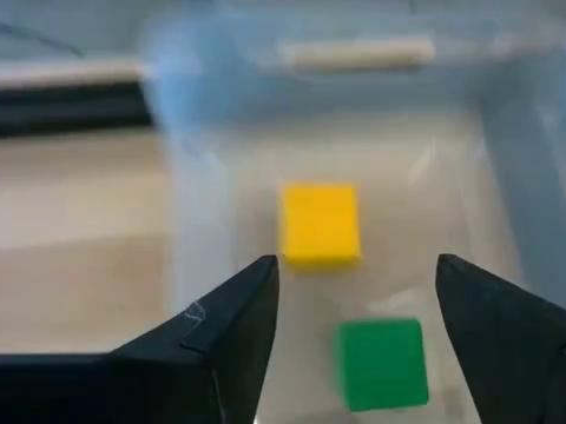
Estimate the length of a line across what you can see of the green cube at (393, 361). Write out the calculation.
True span ≈ 3.4 cm
Endpoints: (339, 367), (425, 359)
Span in the image = √((425 − 339)² + (367 − 359)²) = 86 px
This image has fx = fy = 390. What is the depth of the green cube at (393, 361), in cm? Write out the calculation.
Distance from the camera = focal length × true span ÷ span in the image = 390 × 3.4 ÷ 86 = 15.4 cm
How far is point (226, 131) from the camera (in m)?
0.200
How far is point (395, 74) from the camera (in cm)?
19.7
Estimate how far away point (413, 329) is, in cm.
15.5
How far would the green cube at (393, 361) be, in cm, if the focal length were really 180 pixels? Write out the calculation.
Distance from the camera = focal length × true span ÷ span in the image = 180 × 3.4 ÷ 86 = 7.1 cm
